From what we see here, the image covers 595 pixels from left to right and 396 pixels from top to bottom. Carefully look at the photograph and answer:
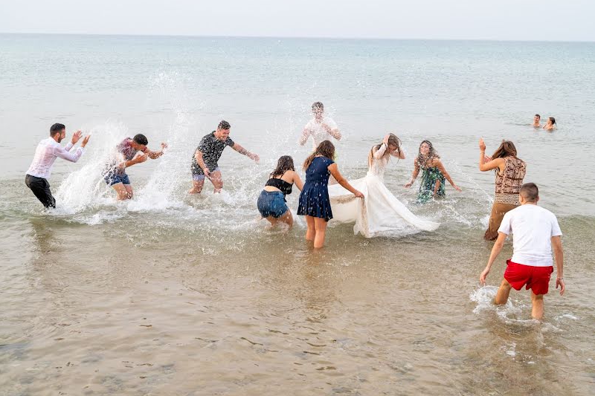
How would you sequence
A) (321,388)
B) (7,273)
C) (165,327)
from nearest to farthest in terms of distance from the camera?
(321,388) < (165,327) < (7,273)

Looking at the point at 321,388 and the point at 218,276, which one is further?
the point at 218,276

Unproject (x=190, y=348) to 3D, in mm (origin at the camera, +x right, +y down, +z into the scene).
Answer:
(-1024, 1440, 5158)

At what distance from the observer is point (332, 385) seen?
15.1ft

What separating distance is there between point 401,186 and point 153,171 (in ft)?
20.1

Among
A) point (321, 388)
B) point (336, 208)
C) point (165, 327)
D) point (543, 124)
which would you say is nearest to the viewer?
point (321, 388)

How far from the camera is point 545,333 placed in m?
5.50

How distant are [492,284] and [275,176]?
3582 millimetres

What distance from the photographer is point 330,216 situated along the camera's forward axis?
7910 millimetres

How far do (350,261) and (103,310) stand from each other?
132 inches

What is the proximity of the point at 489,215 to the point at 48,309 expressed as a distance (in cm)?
754

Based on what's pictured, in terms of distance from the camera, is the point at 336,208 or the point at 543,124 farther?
the point at 543,124

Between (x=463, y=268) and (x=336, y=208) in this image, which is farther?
(x=336, y=208)

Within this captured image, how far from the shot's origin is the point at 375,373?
4776 millimetres

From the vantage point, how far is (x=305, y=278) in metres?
7.01

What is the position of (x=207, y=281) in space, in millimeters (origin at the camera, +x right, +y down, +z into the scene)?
(-1150, 1061, 6875)

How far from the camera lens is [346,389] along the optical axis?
14.9 feet

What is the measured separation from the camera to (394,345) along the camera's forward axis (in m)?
5.29

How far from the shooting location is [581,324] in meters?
5.74

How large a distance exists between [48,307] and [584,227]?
8464mm

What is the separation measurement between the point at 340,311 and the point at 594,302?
10.1 ft

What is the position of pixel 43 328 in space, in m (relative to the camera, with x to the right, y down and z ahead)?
(-2.58, 1.33, 5.52)

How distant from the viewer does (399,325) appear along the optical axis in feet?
18.7
